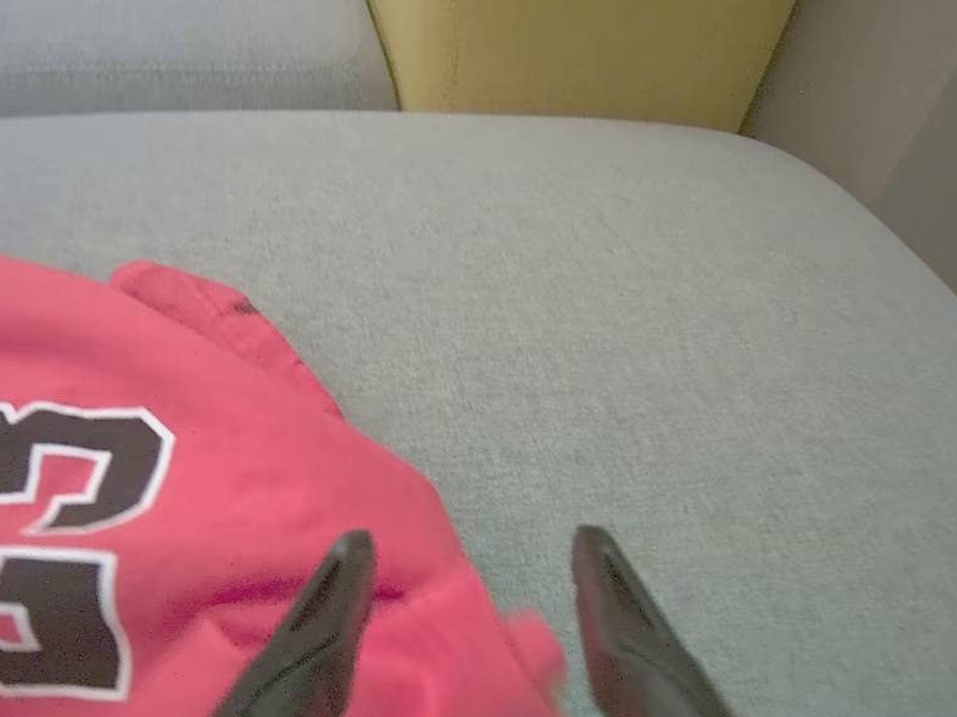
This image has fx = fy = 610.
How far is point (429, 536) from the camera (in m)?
0.157
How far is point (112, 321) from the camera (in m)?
0.180
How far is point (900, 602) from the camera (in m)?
0.195
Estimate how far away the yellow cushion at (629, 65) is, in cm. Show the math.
Actual size ≈ 30.2 cm
Edge pixels: (390, 65), (766, 65)
Size in the image = 766 − 390 = 376 px
Distance from the camera = focal length × actual size / size in the image = 610 × 30.2 / 376 = 49.0 cm
